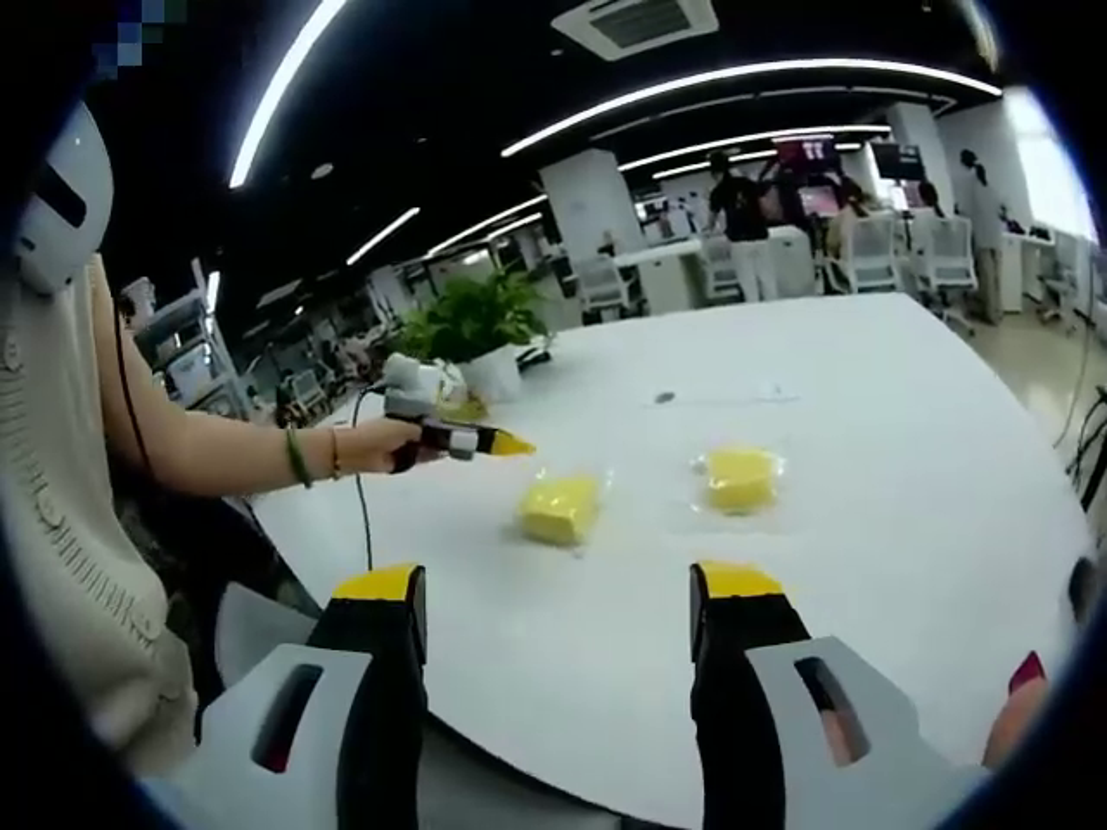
(1) Would carrying the potted plant to the square yellow silicone block at <559, 509> move it farther from the camera or closer to the camera?
Solution: closer
(2) If the robot picked up the square yellow silicone block at <559, 509> and carried it over to the potted plant, would it move up or down in the image?
Solution: up
(3) Is a gripper opening of 0.041 meters too small to fit around the square yellow silicone block at <559, 509>? Reply YES or NO.
Solution: YES
